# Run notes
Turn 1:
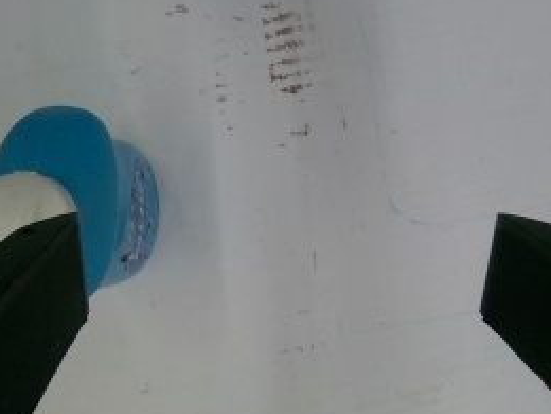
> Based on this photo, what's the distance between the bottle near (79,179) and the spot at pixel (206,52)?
20.6 centimetres.
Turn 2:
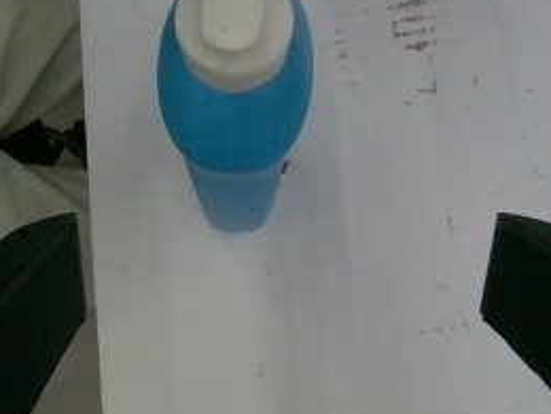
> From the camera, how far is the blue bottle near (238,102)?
13.9 centimetres.
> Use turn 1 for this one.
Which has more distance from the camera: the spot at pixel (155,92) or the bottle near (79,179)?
The spot at pixel (155,92).
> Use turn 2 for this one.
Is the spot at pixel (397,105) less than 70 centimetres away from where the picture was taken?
Yes.
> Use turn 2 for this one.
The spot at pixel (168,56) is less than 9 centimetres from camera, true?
No.
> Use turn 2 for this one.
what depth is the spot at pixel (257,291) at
29.8 centimetres.
